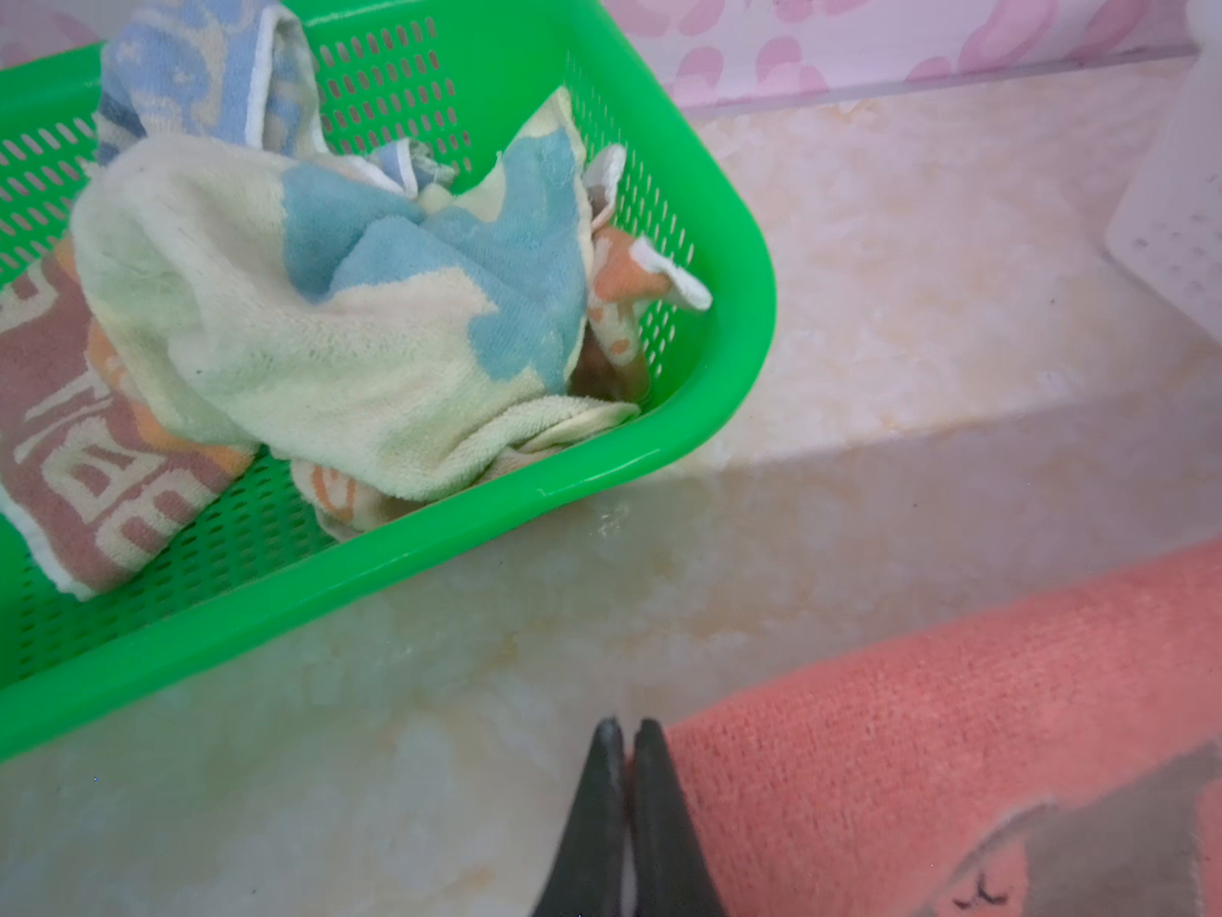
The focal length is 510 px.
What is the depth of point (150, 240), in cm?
14.1
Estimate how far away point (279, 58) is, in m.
0.217
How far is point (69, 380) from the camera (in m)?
0.240
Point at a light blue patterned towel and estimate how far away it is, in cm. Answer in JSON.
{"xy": [356, 326], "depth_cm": 14.9}
